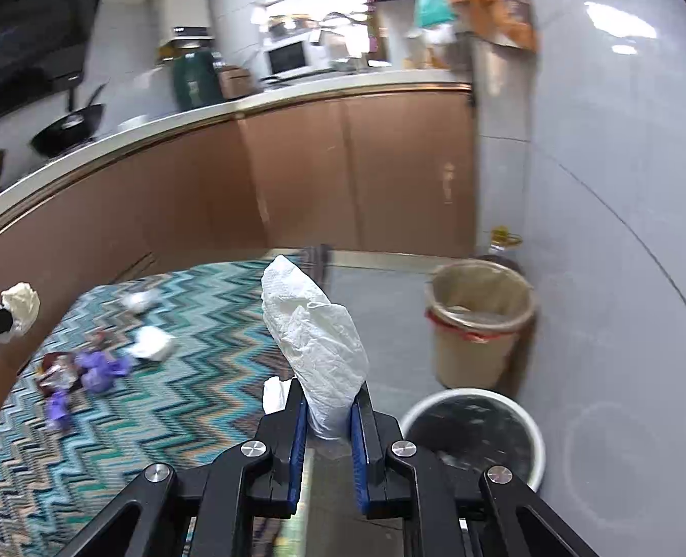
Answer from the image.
Seen from the camera, the tan bin seen at (481, 317) lies further off than the white-rimmed bin seen at (474, 432) by about 11.7 centimeters.
From the lens, point (410, 506) is about 6.1 centimeters away.
Ranking point (499, 320) and point (323, 398) by depth, the farther comes out as point (499, 320).
The estimated distance from the white-rimmed bin seen at (474, 432) to the tan bin seen at (481, 317) is 23.5 centimeters.
The distance between the lens and point (303, 170) is 118.7 centimeters.
The actual distance between point (499, 320) and point (150, 358) is close to 62.9 centimeters.
Seen from the camera, of point (429, 300) and point (115, 326) the further one is point (429, 300).
